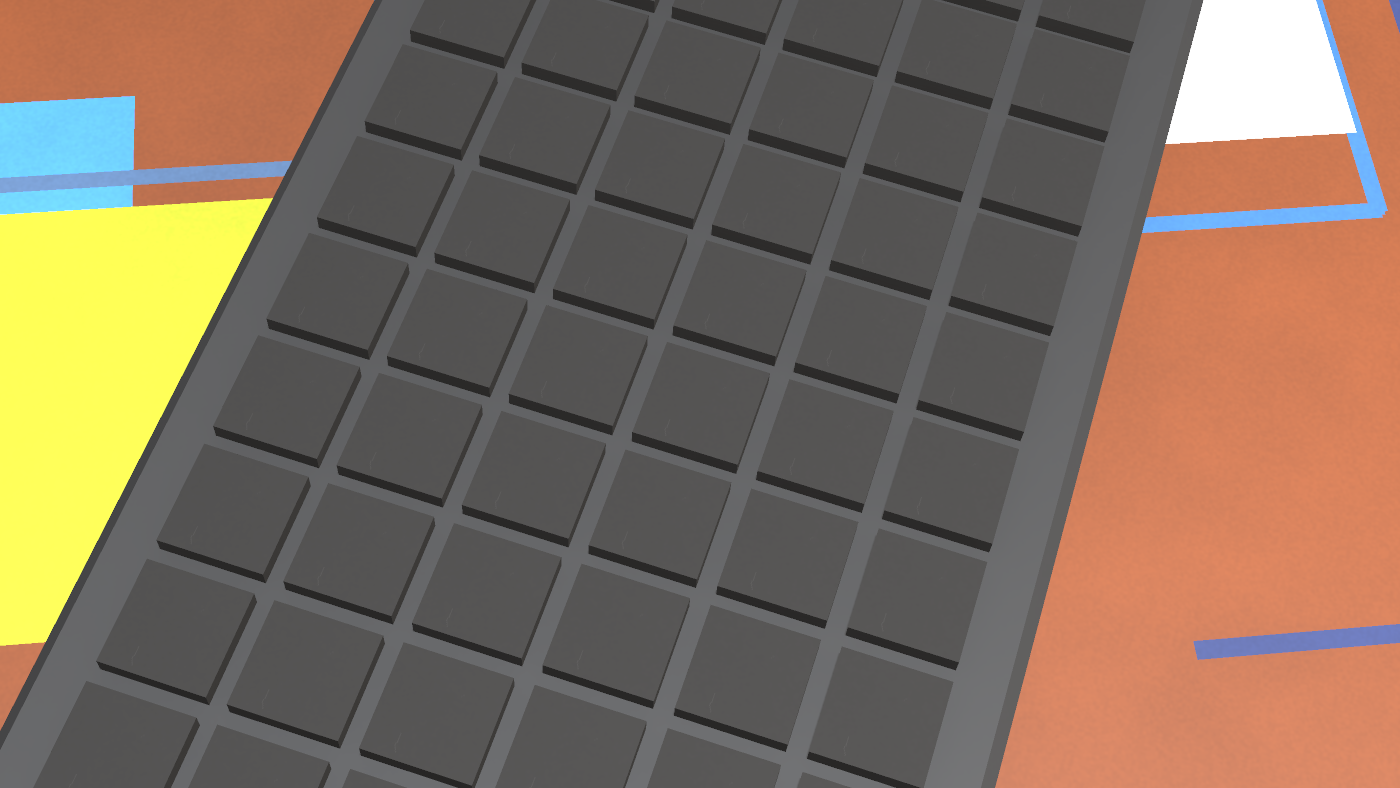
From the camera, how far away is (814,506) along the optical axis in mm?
307

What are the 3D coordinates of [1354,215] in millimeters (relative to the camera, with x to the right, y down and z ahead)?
(109, -30, 353)

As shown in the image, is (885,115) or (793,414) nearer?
(793,414)

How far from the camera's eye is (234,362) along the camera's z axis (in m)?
0.314

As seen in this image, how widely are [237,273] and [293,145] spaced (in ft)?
0.117

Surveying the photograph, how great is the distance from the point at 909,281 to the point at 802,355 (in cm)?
2.1

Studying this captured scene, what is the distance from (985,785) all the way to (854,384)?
63 millimetres

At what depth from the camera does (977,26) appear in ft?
1.137

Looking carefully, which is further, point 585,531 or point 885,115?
point 885,115

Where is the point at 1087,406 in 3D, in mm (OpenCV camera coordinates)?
(58, 2, 318)

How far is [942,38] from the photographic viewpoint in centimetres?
34.5

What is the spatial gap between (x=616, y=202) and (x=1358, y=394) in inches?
4.77

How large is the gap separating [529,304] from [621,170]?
0.027 meters

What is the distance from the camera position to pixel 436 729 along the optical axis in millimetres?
285

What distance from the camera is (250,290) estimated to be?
32.0 cm

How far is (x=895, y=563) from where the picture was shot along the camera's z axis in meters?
0.300

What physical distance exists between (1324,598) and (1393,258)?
0.064 meters

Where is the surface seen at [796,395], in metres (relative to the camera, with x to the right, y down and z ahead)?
(0.014, 0.000, 0.312)

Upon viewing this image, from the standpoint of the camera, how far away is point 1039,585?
303 millimetres

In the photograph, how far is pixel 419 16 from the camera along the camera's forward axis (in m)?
0.342
